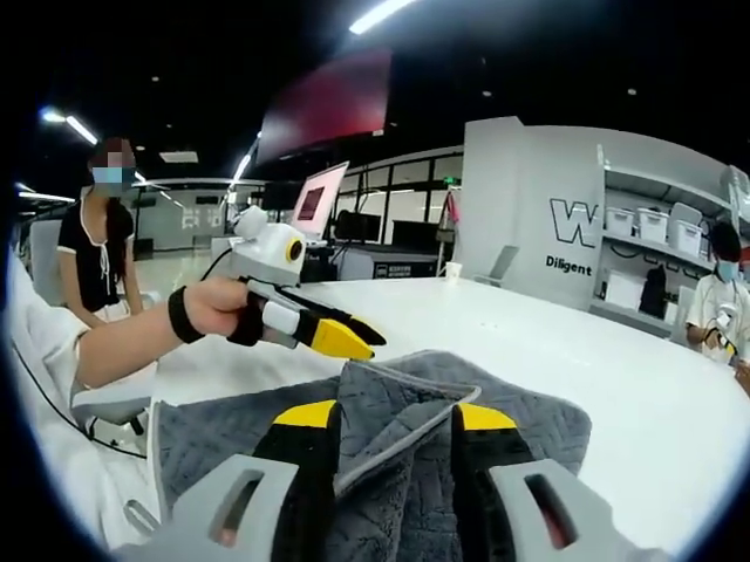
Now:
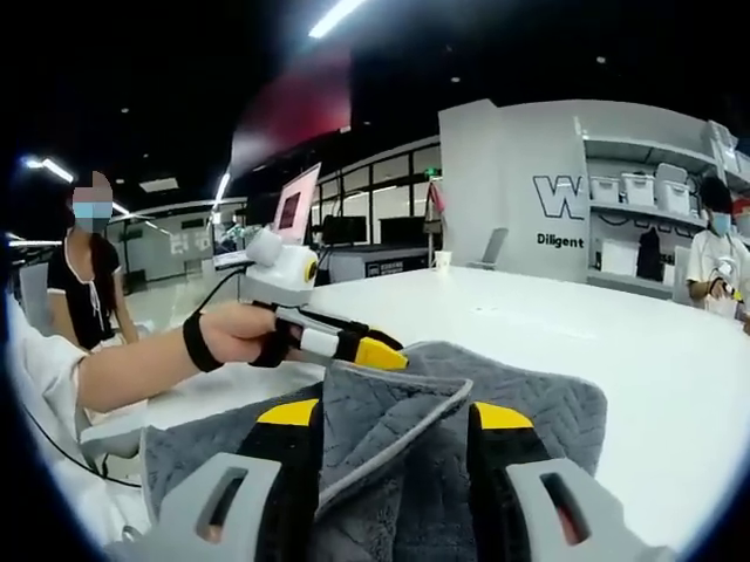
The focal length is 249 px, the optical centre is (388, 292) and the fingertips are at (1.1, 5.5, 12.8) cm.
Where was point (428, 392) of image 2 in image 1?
[438, 396]
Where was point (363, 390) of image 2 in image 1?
[378, 388]
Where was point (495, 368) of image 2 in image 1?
[493, 382]
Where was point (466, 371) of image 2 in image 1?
[468, 382]
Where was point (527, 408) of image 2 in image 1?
[520, 421]
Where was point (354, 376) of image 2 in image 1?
[371, 374]
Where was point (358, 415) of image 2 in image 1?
[372, 410]
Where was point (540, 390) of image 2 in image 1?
[533, 407]
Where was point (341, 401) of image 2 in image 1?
[356, 396]
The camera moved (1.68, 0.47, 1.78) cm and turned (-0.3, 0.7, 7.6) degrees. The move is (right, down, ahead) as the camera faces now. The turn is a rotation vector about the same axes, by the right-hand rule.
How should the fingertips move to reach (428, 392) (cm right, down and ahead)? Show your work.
In image 1: (438, 396)
Lens distortion: too large to triangulate
Estimated depth: about 15.9 cm
Right of the camera: about 2.7 cm
Down from the camera: about 6.9 cm
From the fingertips = (right, down, depth) - fingertips = (2.7, 6.9, 15.9) - (1.1, 5.5, 12.8) = (1.6, 1.4, 3.1) cm
Would closing now pinch that exact spot? no
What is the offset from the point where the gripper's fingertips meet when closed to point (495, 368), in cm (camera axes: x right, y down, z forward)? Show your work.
In image 1: (493, 382)
Lens distortion: too large to triangulate
Estimated depth: about 24.0 cm
Right of the camera: about 11.4 cm
Down from the camera: about 8.1 cm
From the fingertips = (right, down, depth) - fingertips = (11.4, 8.1, 24.0) - (1.1, 5.5, 12.8) = (10.3, 2.6, 11.2) cm
Would closing now pinch that exact spot? no
